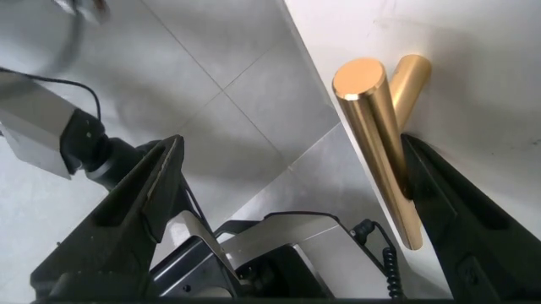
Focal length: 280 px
camera range to the point at 62,184: 67.2 cm
direct distance the point at 145,24–the point at 224,149: 39.7 cm
depth to the point at 200,27: 60.1 cm
